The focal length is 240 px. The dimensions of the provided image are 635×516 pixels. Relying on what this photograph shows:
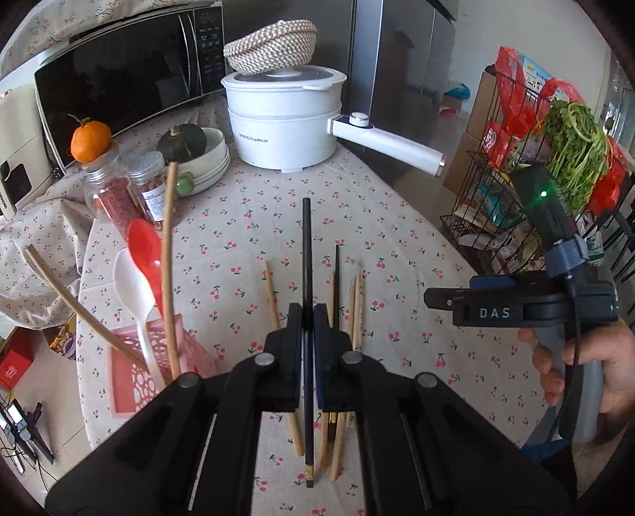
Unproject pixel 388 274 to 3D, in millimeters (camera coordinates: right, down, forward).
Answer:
(109, 33, 313)

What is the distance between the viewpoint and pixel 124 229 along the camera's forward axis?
30.6 centimetres

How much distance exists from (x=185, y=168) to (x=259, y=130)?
0.458 ft

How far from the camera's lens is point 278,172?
45.7 centimetres

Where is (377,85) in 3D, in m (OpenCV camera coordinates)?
(0.164, -0.384, 0.459)

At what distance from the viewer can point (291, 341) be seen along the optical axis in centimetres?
8.5

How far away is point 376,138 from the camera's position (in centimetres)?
36.5

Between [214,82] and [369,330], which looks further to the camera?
[214,82]

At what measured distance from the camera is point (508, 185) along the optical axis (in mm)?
316

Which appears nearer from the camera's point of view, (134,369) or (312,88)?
(134,369)

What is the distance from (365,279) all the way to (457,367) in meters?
0.166

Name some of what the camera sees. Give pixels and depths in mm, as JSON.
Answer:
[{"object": "black chopstick", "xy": [306, 254], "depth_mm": 155}]

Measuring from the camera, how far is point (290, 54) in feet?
1.029

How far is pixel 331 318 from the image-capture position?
271mm

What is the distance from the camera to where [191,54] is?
1.208 feet

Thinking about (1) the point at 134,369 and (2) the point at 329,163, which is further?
(2) the point at 329,163

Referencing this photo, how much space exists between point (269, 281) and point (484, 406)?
314mm

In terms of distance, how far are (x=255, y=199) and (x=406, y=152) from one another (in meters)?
0.263
